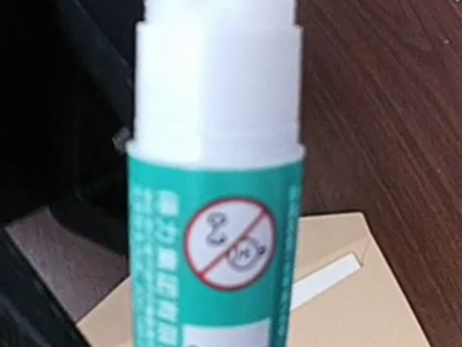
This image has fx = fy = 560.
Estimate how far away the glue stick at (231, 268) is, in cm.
6.2
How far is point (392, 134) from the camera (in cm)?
38.7
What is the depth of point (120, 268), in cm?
37.6
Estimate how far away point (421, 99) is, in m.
0.40
